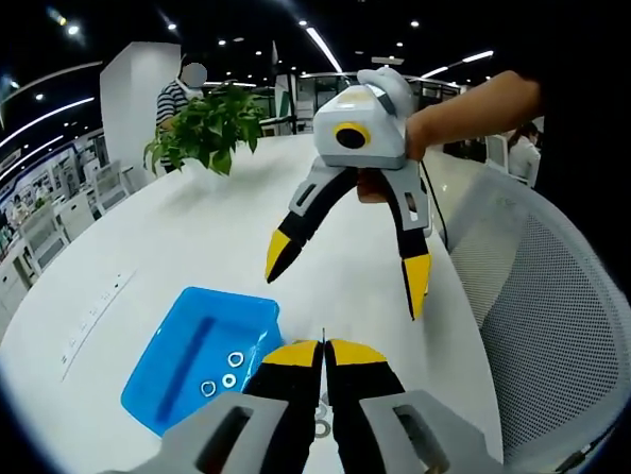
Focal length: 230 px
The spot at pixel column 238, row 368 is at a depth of 7.7 in.
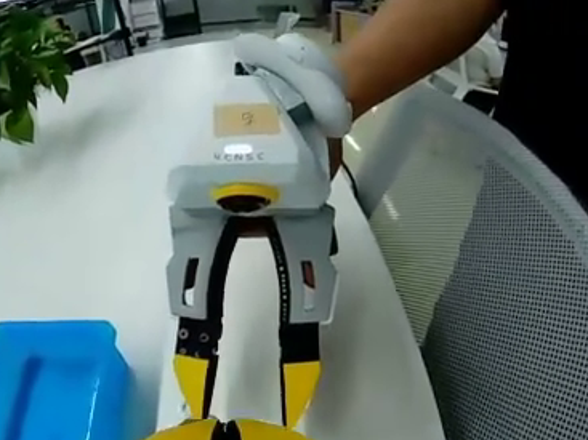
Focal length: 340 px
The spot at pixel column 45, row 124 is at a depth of 29.5 in.
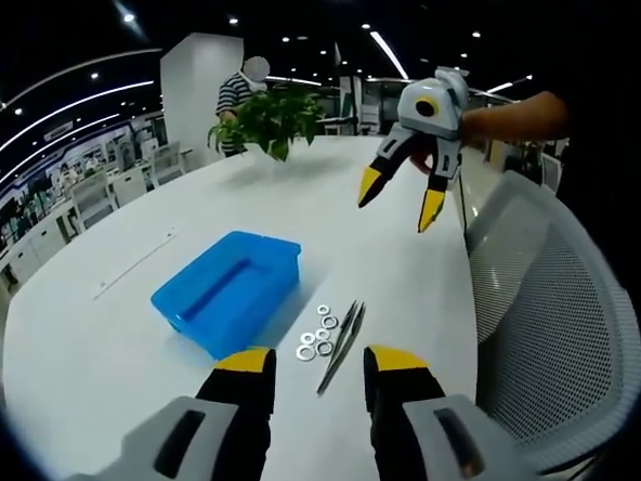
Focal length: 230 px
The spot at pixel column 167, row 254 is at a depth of 15.0 in.
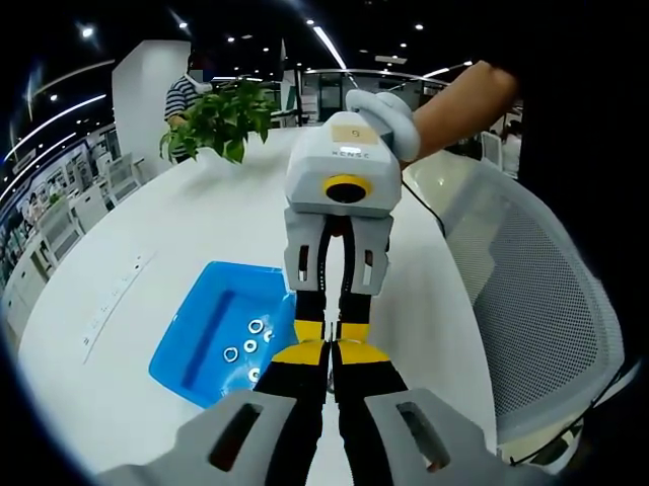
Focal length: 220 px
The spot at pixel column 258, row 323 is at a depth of 9.3 in.
